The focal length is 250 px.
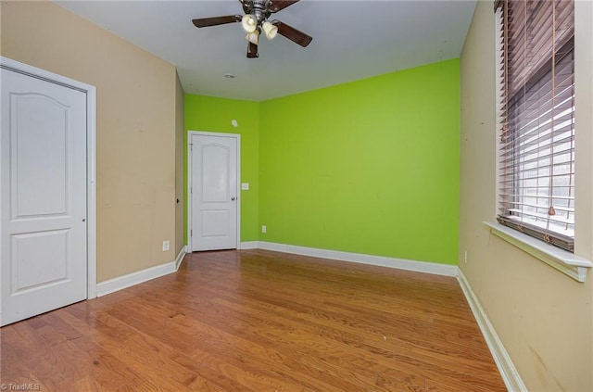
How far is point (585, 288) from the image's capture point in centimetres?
85

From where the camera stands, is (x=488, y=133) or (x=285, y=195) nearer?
(x=488, y=133)

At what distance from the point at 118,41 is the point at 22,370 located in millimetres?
2943

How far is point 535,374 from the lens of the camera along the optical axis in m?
1.15

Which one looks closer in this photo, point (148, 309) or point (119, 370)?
point (119, 370)

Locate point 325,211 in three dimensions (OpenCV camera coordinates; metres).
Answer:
(0.46, 0.25, 4.03)

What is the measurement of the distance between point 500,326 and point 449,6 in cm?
252

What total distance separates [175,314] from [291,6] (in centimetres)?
283

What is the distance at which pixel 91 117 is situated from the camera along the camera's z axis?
8.20 ft

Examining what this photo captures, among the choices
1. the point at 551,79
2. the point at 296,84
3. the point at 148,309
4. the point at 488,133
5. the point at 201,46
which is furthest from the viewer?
the point at 296,84

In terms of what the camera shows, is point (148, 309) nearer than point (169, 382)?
No

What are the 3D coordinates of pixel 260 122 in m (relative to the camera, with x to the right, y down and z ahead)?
(-0.65, -1.34, 4.66)

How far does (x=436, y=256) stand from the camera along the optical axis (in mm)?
3211

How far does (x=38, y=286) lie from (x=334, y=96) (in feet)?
13.2

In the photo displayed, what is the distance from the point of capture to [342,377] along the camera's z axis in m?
1.47

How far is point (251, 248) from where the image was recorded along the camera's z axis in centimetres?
461

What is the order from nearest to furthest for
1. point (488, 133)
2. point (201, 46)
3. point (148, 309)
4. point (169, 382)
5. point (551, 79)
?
1. point (551, 79)
2. point (169, 382)
3. point (488, 133)
4. point (148, 309)
5. point (201, 46)

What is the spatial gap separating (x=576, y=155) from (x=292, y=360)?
5.64ft

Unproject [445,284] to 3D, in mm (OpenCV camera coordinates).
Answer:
(1677, 992, 2873)

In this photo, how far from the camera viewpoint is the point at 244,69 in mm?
3373

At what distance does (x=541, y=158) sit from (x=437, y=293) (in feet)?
6.14

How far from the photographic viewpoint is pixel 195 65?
328cm

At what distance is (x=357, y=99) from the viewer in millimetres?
3709
